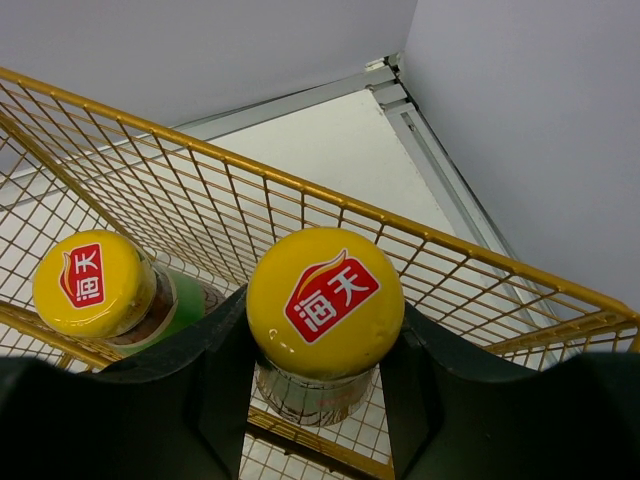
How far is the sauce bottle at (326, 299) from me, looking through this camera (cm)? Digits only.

9.5

